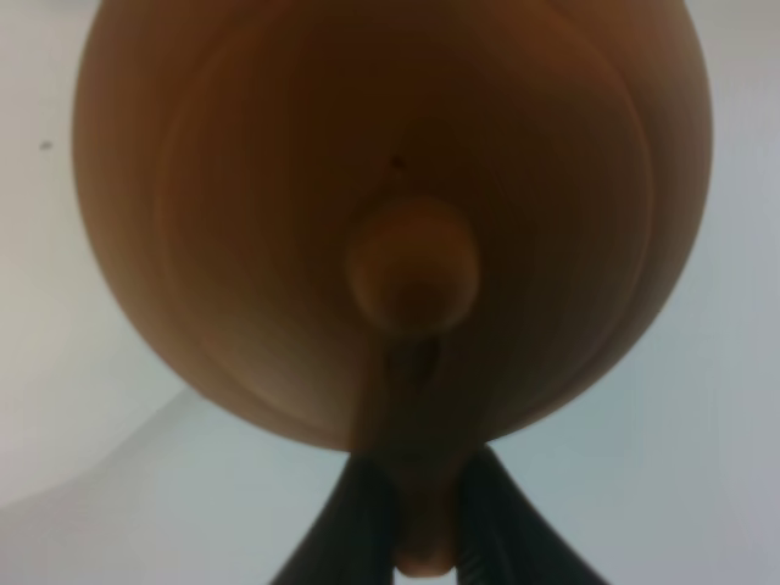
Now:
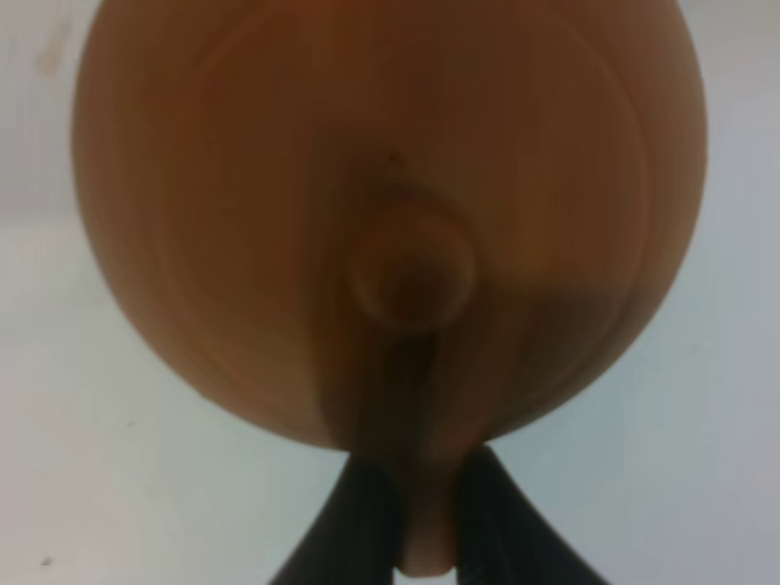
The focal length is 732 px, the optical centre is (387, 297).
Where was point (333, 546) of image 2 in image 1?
on the gripper
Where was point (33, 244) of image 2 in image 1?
out of view
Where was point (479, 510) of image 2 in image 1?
on the gripper
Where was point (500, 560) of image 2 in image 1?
on the gripper
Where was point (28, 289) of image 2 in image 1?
out of view
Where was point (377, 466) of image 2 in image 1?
on the gripper
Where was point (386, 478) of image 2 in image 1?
on the gripper
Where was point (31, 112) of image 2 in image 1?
out of view
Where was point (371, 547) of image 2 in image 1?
on the gripper
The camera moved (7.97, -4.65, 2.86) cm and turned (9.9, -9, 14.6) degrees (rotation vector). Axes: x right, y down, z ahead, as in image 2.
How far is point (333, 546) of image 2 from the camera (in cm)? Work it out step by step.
Match in image 1: it moves with the camera, so can't triangulate
Estimated depth ≈ 8.8 cm
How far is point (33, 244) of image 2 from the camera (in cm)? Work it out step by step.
Match in image 1: out of view, so can't triangulate
Estimated depth ≈ 18.3 cm
